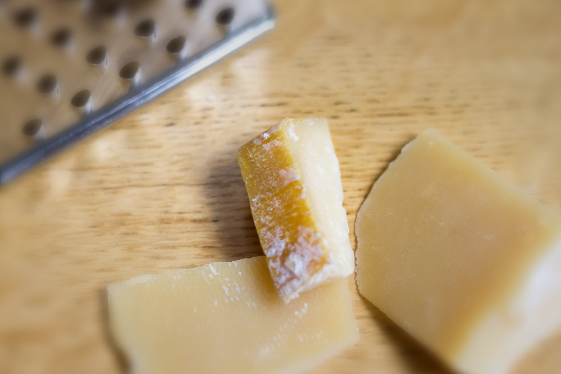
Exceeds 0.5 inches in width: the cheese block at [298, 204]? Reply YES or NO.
YES
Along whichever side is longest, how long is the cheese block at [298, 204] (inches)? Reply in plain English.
Roughly 1.8 inches at its longest.
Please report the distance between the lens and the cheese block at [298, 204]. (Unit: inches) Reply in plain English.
That's 5.6 inches.
